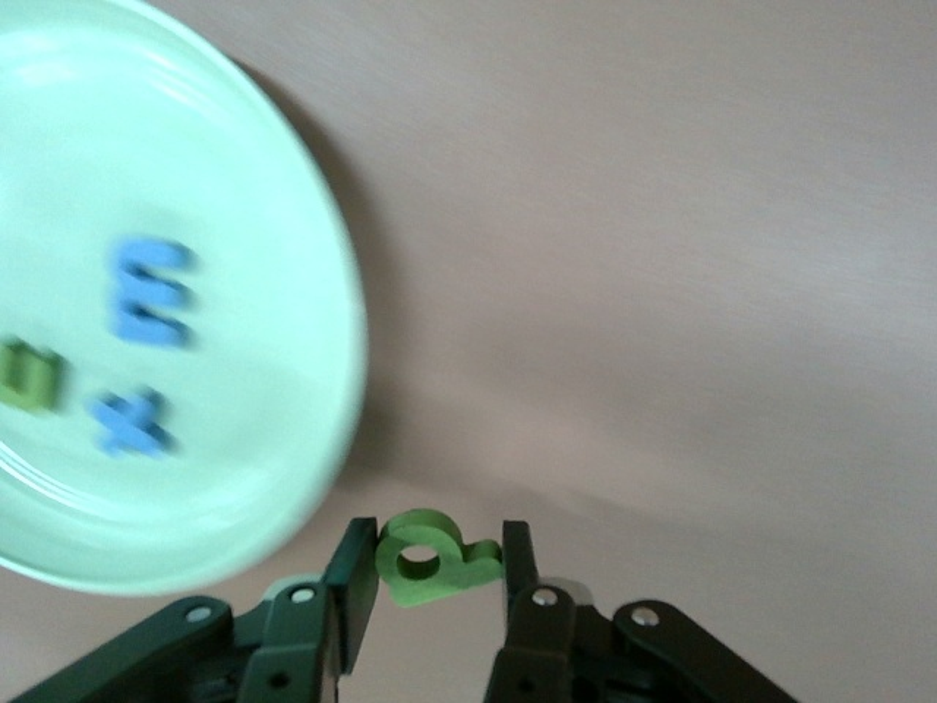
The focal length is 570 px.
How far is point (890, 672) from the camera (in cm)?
21.5
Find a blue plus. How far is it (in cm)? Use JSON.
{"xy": [128, 418], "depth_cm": 20.4}
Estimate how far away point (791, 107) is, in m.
0.172
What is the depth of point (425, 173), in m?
0.186
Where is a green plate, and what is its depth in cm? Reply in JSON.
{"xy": [135, 132], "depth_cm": 18.7}
